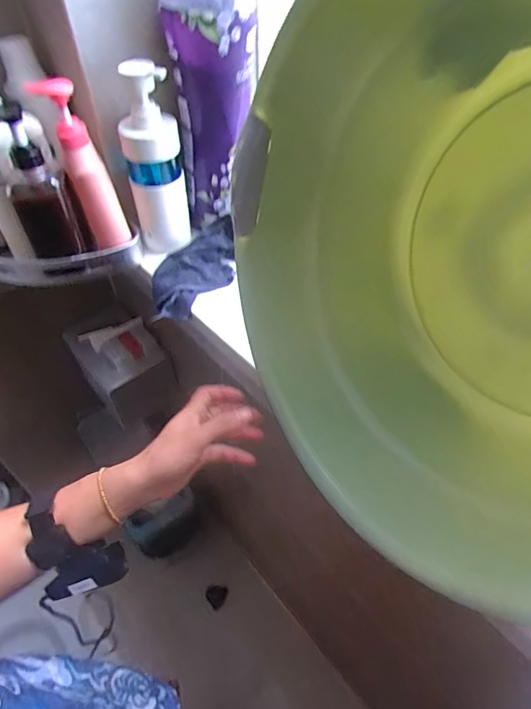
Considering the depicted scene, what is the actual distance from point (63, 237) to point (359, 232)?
402 mm

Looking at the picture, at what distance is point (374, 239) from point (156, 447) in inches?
14.03

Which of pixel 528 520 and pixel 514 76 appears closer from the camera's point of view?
pixel 528 520

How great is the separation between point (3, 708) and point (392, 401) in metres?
0.631

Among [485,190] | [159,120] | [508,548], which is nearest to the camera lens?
[508,548]

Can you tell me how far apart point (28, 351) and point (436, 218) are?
2.432 ft

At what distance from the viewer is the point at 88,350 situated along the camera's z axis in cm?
86.4

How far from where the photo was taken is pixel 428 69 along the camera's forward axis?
1.287 ft

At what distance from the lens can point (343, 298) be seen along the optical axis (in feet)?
2.076

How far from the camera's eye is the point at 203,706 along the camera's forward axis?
4.765 ft

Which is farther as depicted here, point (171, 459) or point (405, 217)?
point (405, 217)

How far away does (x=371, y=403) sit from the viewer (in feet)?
2.487

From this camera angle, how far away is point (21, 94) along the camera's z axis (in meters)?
0.536

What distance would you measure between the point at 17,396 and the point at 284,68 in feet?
2.652

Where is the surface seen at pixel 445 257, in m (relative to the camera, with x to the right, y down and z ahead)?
(0.197, -0.106, 0.501)

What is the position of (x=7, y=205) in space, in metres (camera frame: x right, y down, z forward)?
(-0.327, -0.189, 0.580)

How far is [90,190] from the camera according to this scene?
23.72 inches

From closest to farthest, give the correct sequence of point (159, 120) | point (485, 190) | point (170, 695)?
point (170, 695)
point (485, 190)
point (159, 120)

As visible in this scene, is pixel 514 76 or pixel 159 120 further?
pixel 159 120

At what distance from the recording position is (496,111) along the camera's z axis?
16.22 inches

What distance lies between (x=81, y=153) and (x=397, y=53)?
37.5cm

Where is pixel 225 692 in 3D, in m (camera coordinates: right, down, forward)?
(-0.128, 1.076, 1.462)

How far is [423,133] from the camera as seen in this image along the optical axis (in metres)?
0.448
